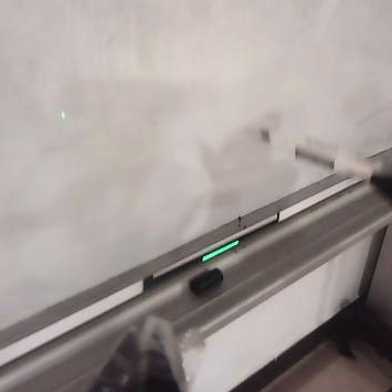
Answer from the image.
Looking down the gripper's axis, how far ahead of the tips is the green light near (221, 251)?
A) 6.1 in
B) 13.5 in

B

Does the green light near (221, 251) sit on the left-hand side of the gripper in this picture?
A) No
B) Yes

A

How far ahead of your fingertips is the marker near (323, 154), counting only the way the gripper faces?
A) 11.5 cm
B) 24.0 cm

B

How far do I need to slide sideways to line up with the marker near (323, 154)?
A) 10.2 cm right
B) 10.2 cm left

A

